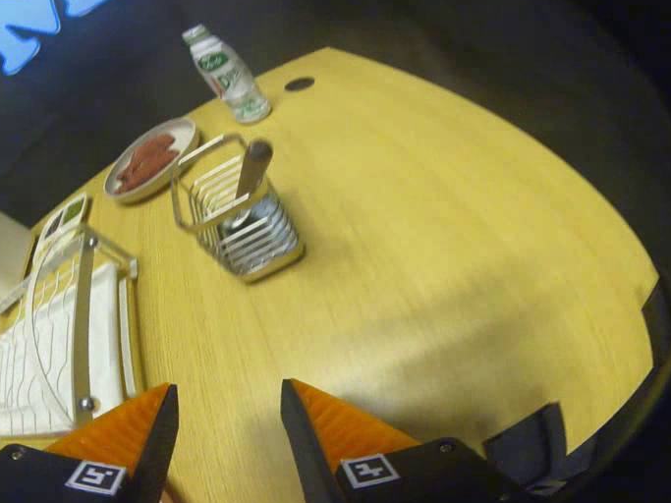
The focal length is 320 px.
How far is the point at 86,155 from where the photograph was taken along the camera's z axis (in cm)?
53.6

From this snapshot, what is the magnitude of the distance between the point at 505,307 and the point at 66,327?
0.476m

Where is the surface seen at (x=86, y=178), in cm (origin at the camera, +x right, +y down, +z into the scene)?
(-56.5, -21.2, 57.3)

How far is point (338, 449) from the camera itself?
85 millimetres

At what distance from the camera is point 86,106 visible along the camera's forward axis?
1.500 ft

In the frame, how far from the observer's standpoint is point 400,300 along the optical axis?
230 millimetres

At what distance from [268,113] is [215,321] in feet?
1.167

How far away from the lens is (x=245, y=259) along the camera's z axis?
0.822 ft

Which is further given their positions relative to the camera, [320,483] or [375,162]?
[375,162]

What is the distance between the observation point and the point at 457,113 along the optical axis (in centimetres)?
32.9

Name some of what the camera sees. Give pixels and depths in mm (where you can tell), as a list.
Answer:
- wire basket [240,219]
- upright spoon [251,170]
- bottle [228,75]: 354 mm
- white dish rack [38,357]

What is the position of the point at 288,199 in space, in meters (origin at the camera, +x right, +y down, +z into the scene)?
(-0.046, -0.060, 0.321)

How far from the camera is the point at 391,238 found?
0.862 feet

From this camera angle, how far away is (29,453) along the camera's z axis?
0.039 m

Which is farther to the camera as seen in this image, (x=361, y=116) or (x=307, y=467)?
(x=361, y=116)

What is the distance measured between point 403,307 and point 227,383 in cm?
14.9

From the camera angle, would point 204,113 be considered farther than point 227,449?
Yes

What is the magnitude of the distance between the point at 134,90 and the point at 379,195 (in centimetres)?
57.7
